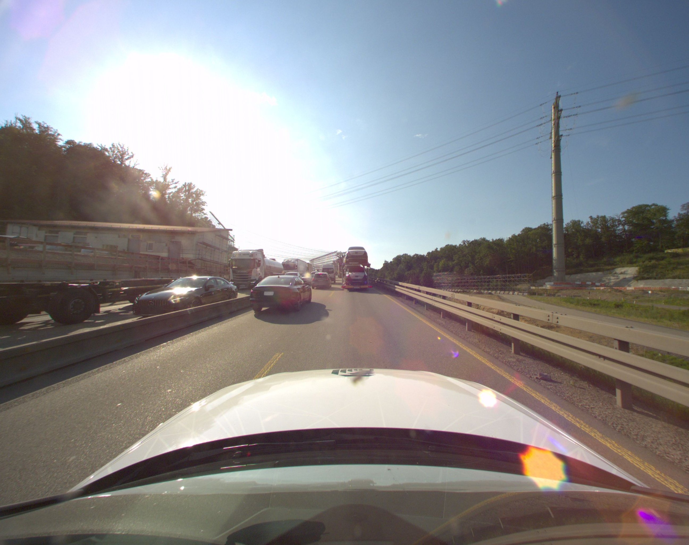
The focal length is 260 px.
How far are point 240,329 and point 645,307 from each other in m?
101

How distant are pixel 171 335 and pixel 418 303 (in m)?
10.7

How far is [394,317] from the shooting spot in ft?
28.8

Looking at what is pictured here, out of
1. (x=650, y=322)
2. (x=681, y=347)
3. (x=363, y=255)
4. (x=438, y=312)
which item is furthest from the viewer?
(x=650, y=322)

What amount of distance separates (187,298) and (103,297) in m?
2.98

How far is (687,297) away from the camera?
69.2 meters

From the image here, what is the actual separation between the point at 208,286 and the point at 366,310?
757cm

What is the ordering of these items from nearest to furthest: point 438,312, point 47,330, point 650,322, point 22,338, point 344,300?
point 22,338 < point 47,330 < point 438,312 < point 344,300 < point 650,322

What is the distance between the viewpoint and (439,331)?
21.7ft

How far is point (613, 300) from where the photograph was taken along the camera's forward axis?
79.5 metres

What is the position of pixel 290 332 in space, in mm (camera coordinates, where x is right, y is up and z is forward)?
(-1543, -1589, 6721)

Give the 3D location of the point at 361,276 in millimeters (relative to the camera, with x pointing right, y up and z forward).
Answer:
(965, -407, 20853)

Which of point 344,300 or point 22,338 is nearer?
point 22,338

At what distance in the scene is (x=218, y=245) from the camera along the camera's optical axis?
3947 cm

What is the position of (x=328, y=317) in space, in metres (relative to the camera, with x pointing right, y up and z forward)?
(-0.70, -1.57, 8.77)

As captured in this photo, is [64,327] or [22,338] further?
[64,327]

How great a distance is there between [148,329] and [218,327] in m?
1.70

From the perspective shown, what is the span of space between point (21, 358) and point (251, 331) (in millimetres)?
3772

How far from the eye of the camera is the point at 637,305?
7041 centimetres

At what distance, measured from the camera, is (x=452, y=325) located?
295 inches

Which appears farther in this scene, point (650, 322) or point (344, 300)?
point (650, 322)

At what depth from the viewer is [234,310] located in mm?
10315

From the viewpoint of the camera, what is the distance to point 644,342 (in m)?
30.0
